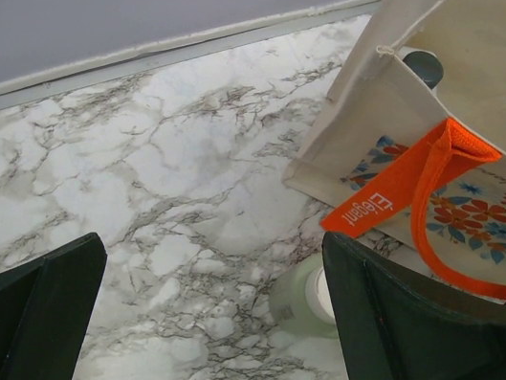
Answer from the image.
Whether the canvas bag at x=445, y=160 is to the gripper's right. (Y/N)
Y.

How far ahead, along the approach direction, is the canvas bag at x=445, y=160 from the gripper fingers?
83 millimeters.

